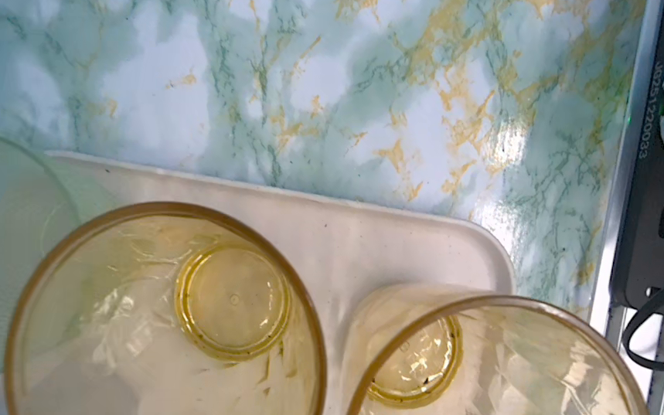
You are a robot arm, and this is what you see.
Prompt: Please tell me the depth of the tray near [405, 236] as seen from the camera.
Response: That's 27.4 cm.

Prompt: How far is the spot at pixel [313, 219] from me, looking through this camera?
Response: Close to 27.0 cm.

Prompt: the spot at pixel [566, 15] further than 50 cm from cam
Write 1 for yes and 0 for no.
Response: 0

